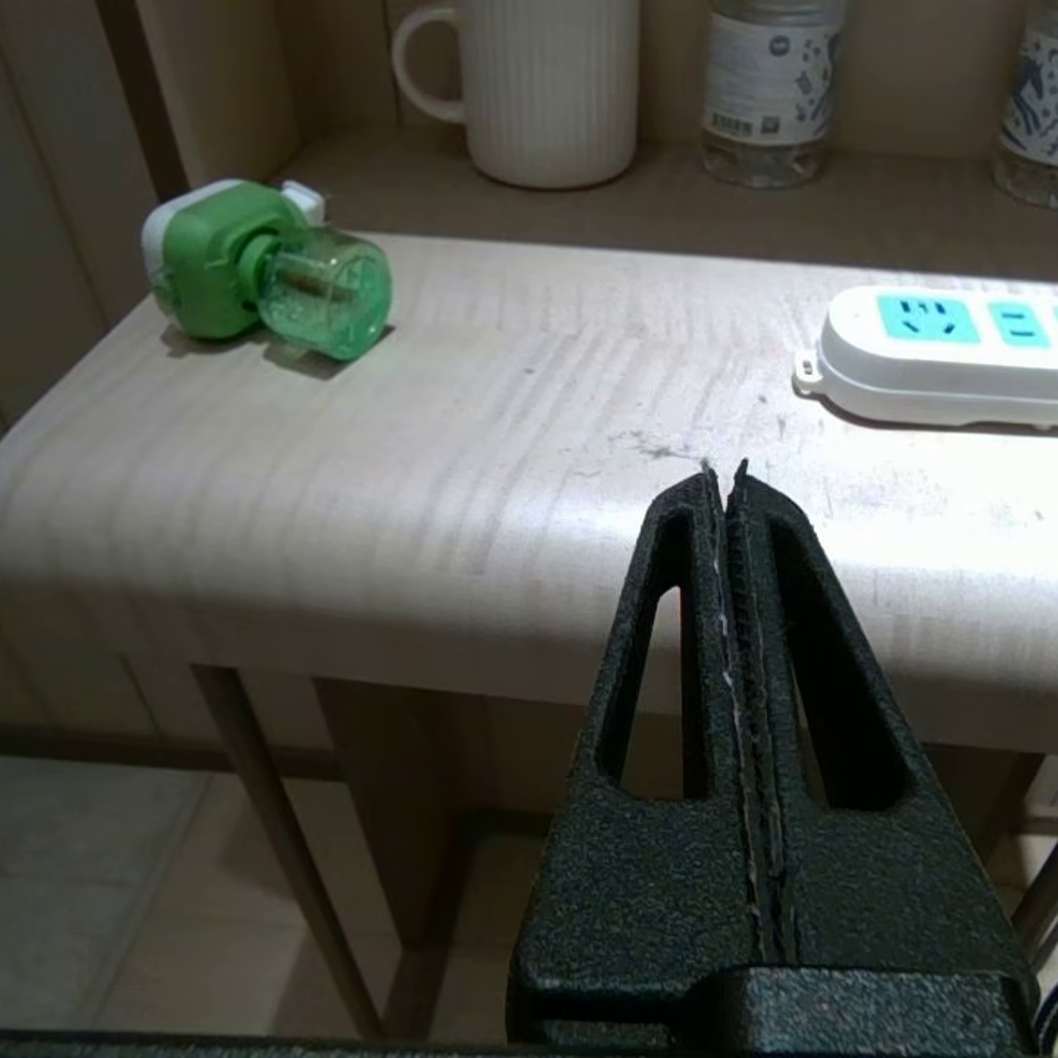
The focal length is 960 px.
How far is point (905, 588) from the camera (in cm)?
30.3
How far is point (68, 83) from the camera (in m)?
0.603
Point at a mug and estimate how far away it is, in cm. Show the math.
Position in the image: (541, 108)
Edge pixels: (404, 94), (637, 94)
Span in the image = 637 − 404 = 233 px
Actual span ≈ 12.4 cm
Depth = focal length × actual span ÷ span in the image = 960 × 12.4 ÷ 233 = 51.1 cm
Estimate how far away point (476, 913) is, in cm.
99.6
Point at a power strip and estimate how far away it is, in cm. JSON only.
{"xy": [933, 357], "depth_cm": 33.0}
